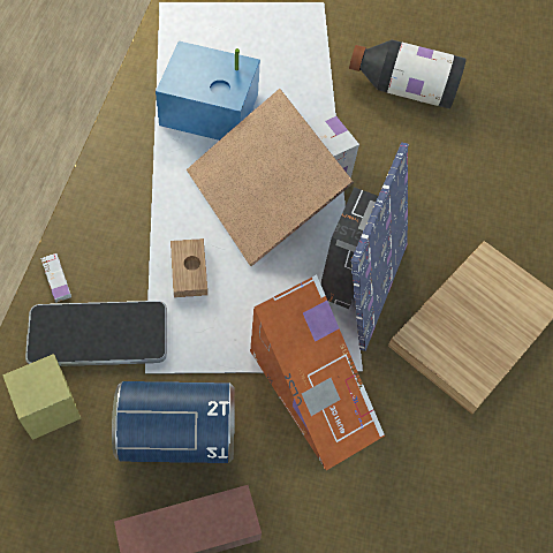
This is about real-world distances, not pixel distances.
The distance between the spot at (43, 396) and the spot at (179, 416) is 12.9 centimetres.
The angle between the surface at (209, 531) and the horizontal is 0 degrees.
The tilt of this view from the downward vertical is 29 degrees.
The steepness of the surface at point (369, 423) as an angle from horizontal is 35 degrees.
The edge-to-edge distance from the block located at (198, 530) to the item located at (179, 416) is 2.4 centimetres.
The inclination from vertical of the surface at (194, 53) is 90 degrees.
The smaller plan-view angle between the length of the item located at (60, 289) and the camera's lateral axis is 67 degrees.
